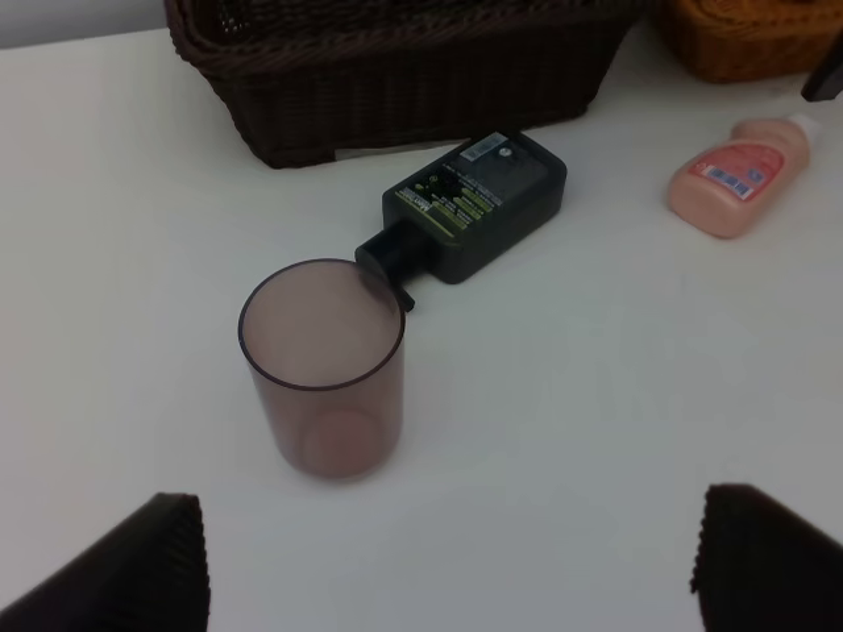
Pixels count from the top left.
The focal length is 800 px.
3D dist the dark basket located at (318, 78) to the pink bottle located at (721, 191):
24.6 cm
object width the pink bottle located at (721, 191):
4.7 cm
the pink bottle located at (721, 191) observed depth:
47.6 cm
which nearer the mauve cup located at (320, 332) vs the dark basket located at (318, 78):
the mauve cup
